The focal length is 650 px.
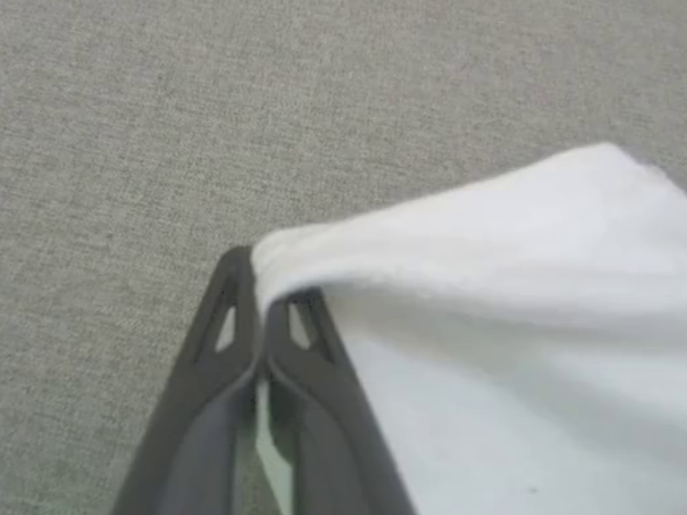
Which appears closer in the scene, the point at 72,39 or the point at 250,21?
the point at 72,39

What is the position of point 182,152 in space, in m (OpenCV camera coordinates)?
(-0.047, -0.031, 0.182)

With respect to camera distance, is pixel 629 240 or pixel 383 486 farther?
pixel 629 240

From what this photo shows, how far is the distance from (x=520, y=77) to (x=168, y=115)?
12.0 centimetres

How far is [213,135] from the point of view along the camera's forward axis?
18.8 cm

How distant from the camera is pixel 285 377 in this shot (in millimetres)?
83

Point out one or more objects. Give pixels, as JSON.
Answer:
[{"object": "white sleeve", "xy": [557, 295]}]

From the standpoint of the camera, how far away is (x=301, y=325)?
0.316 feet

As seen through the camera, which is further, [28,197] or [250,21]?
[250,21]

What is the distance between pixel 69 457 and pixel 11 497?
14 mm

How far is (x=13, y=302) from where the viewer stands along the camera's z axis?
5.75 inches

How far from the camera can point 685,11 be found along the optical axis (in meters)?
0.277

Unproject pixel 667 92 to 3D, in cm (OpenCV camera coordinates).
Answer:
(11.0, -5.7, 23.7)

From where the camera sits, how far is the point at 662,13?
0.893 feet

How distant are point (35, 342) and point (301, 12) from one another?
0.496 ft

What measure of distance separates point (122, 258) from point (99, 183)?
2.6 centimetres

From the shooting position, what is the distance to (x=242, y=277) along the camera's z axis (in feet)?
0.323

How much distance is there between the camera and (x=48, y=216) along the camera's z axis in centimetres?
16.1
